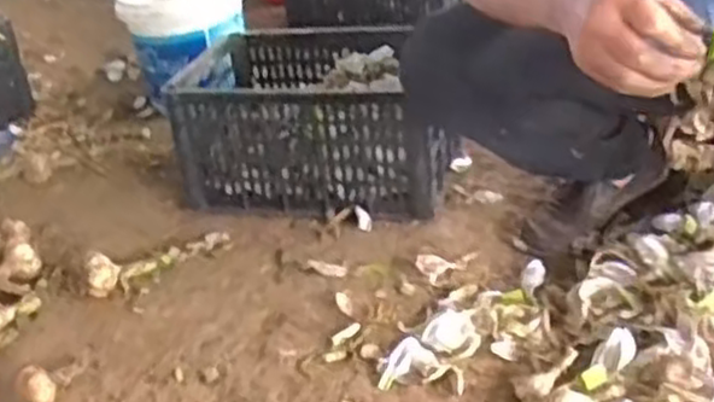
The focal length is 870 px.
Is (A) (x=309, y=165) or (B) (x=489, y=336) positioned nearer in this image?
(B) (x=489, y=336)

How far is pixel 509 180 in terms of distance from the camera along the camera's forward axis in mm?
1453

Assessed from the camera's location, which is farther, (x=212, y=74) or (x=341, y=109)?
(x=212, y=74)

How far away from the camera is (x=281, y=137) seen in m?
1.38

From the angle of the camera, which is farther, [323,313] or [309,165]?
[309,165]

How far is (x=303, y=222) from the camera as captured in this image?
141.2cm

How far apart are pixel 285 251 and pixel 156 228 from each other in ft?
0.97

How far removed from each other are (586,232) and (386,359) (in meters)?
0.37

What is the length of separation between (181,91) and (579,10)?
746 millimetres

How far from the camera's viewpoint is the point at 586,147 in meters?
1.22

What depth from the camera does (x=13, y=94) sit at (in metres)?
1.89

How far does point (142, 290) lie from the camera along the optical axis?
4.182 feet

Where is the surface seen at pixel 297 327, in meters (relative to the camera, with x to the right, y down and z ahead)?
(-0.080, 0.169, 1.159)

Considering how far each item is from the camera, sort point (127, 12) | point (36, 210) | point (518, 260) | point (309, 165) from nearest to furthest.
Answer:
point (518, 260), point (309, 165), point (36, 210), point (127, 12)

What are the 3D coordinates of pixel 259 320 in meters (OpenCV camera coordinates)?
(-0.134, 0.165, 1.195)

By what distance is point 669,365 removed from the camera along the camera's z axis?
94.3 cm

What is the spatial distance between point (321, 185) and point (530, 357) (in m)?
0.48

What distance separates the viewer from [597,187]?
124.4 centimetres

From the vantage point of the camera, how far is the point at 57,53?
2.35 m

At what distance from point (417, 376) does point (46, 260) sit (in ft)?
2.16

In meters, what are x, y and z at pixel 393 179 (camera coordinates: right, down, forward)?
(0.057, -0.034, 1.359)

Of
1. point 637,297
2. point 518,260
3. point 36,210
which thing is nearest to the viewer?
point 637,297

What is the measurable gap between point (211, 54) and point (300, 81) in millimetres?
173
